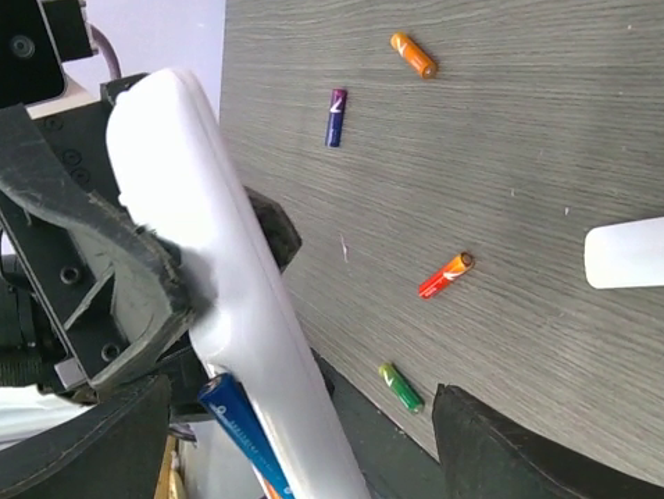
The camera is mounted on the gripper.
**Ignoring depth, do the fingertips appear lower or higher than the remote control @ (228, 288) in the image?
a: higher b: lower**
b

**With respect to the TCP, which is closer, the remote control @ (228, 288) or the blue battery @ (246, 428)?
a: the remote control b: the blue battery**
b

